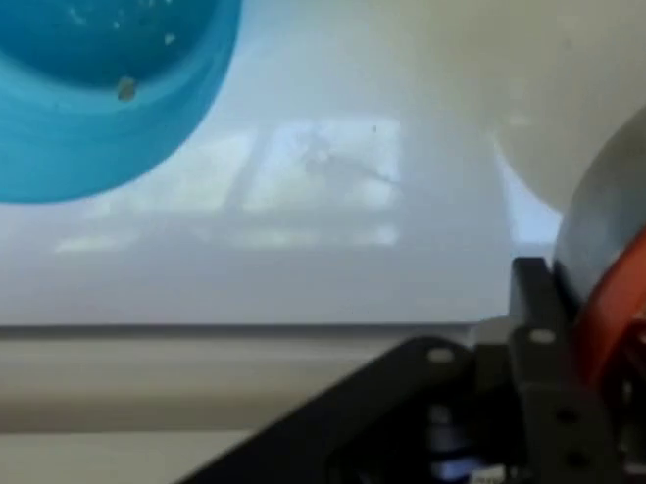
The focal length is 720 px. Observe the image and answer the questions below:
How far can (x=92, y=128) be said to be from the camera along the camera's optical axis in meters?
0.213

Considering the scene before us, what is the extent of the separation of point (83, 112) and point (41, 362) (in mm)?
106

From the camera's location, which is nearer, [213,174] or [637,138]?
[637,138]

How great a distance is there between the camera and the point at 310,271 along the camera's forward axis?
0.247 meters

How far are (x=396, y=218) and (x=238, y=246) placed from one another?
2.12 inches

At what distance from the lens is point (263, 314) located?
0.258 m

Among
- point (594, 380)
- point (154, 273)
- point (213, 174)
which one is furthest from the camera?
point (154, 273)

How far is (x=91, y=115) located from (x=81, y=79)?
11mm

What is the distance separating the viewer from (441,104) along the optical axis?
211 millimetres

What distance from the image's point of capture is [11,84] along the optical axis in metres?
0.219

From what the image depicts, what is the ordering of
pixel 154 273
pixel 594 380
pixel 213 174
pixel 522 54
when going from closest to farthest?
pixel 594 380, pixel 522 54, pixel 213 174, pixel 154 273

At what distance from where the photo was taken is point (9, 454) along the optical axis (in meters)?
0.264

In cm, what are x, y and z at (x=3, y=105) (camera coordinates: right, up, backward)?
(-8.8, 3.8, -21.5)

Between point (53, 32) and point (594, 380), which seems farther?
point (53, 32)

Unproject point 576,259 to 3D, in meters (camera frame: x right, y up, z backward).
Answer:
(0.051, -0.004, -0.141)

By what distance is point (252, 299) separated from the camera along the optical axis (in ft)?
0.837

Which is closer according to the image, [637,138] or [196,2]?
[637,138]

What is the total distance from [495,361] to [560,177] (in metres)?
0.110

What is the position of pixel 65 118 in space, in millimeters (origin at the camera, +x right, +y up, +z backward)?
(-73, 36, -218)

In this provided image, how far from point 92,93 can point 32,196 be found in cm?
4.3

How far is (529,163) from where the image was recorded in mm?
217

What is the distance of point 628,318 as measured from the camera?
12.4 cm

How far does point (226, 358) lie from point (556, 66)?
0.154 metres
